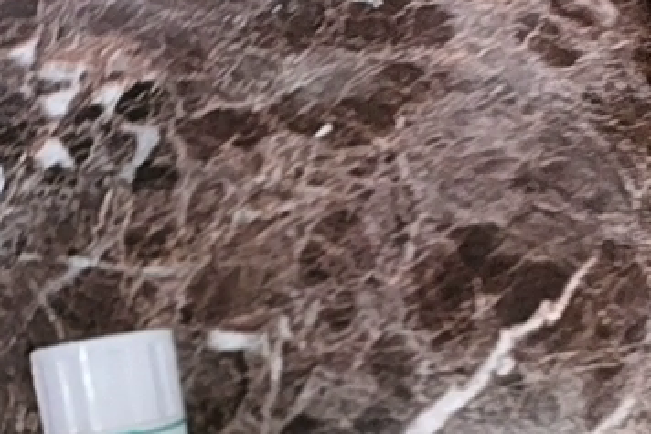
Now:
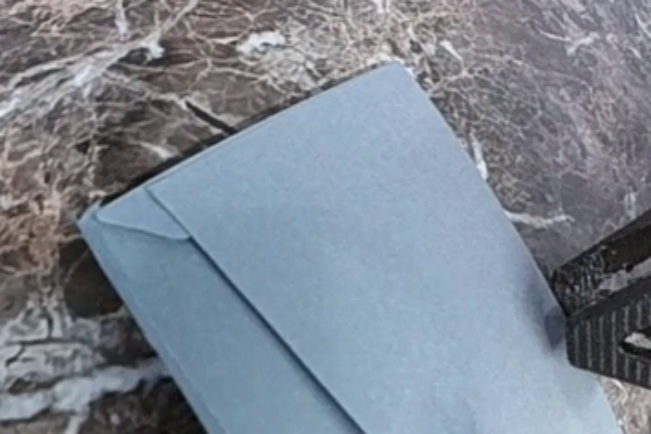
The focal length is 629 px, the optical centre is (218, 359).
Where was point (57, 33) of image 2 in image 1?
out of view
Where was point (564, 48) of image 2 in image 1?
out of view
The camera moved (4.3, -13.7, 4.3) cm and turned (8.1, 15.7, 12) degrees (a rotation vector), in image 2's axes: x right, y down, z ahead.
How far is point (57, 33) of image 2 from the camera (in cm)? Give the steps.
In image 1: out of view, so can't triangulate
Depth ≈ 12.8 cm
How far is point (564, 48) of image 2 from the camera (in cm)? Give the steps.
In image 1: out of view, so can't triangulate
Depth ≈ 21.5 cm
